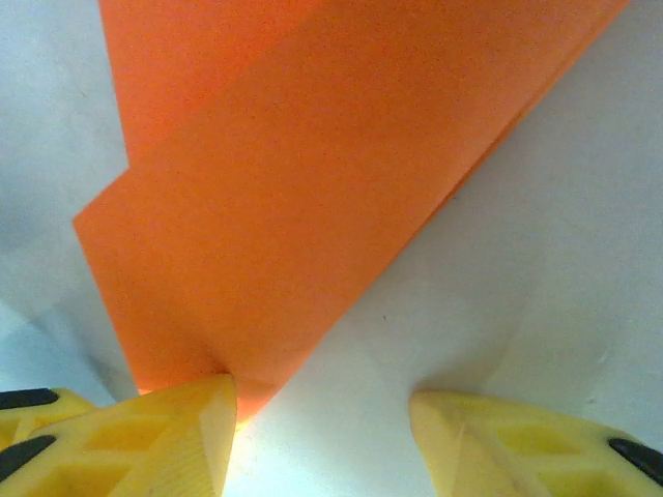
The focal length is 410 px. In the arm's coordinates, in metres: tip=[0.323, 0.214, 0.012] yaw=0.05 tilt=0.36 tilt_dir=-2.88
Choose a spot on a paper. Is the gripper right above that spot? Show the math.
Paper: pixel (300, 186)
Spot straight below the gripper: (335, 394)
Offset right in the image: about -0.005 m
Offset up in the image: about 0.051 m
Image right, in the arm's axes = (cos(yaw), sin(yaw)) = (cos(0.05), sin(0.05)) = (0.999, 0.050)
Image up, in the arm's axes = (-sin(yaw), cos(yaw)) = (-0.050, 0.999)
Move = offset right * image right + offset up * image up = -0.005 * (0.999, 0.050) + 0.051 * (-0.050, 0.999) = (-0.008, 0.051) m
Goal = tip + move = (0.323, 0.214) + (-0.008, 0.051) = (0.315, 0.265) m
Length of the move = sqrt((-0.008)^2 + 0.051^2) = 0.052 m
Lined up (within 0.02 m)? 0.052 >= 0.02, so no
